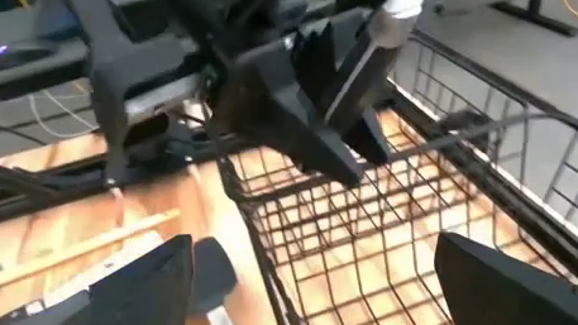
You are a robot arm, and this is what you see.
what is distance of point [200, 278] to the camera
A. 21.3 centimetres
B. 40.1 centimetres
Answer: B
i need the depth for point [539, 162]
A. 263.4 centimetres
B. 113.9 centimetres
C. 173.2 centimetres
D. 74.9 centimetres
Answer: C
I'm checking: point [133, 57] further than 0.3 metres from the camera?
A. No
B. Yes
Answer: A
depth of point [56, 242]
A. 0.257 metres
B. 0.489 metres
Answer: B
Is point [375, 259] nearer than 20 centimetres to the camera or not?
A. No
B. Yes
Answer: A
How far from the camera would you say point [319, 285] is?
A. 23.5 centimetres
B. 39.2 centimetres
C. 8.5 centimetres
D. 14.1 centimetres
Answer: B
